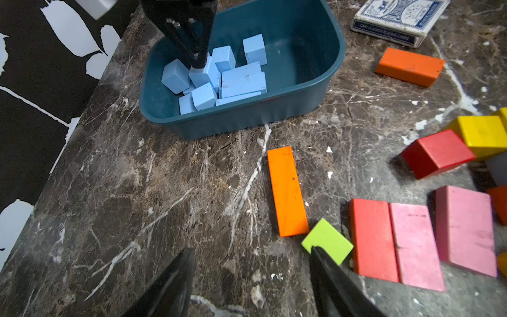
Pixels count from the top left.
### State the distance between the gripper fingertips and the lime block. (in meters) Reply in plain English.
0.088 m in a straight line.

